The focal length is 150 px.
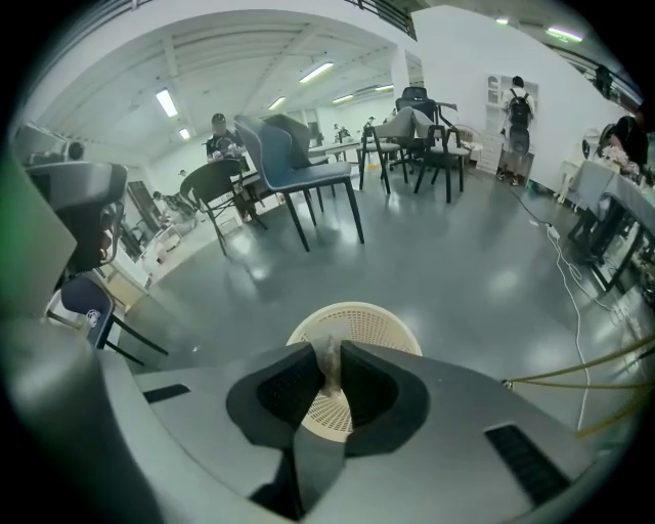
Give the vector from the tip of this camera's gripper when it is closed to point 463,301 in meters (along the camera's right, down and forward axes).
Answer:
(0.593, 0.118, 0.448)

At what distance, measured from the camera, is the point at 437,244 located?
83.1cm

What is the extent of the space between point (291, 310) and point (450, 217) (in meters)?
1.297

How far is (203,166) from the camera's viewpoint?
0.769 m

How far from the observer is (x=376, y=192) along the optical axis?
153.6 cm

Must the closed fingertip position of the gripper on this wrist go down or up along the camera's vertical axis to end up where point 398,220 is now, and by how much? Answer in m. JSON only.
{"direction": "up", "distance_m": 0.368}

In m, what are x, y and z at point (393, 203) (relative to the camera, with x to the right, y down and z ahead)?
(0.565, -0.543, 1.299)

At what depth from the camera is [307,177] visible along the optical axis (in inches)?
27.82

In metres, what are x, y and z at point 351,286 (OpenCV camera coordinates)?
(0.099, 0.113, 0.743)

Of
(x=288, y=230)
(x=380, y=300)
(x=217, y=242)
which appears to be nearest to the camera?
(x=380, y=300)

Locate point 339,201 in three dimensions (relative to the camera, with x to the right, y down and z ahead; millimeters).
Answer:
(83, -639, 1533)

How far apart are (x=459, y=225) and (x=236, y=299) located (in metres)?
1.571

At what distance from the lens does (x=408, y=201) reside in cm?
128.8

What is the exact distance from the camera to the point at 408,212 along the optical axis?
3.750ft

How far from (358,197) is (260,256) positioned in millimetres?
1119

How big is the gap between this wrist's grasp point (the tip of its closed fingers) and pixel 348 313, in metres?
0.253

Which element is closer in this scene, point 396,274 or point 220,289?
point 396,274

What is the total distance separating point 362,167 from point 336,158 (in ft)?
3.075

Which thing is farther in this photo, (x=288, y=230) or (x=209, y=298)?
(x=288, y=230)

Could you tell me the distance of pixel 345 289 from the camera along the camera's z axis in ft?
2.416

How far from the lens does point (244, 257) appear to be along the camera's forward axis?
113.2 centimetres

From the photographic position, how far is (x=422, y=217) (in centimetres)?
106.1

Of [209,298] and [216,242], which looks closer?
[209,298]

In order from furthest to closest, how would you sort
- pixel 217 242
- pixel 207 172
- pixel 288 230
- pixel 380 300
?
pixel 217 242 → pixel 288 230 → pixel 207 172 → pixel 380 300

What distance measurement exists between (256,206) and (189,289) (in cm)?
129.6

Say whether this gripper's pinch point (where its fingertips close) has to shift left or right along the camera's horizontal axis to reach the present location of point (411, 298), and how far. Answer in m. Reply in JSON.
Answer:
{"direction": "right", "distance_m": 0.362}

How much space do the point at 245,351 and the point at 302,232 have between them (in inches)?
27.42
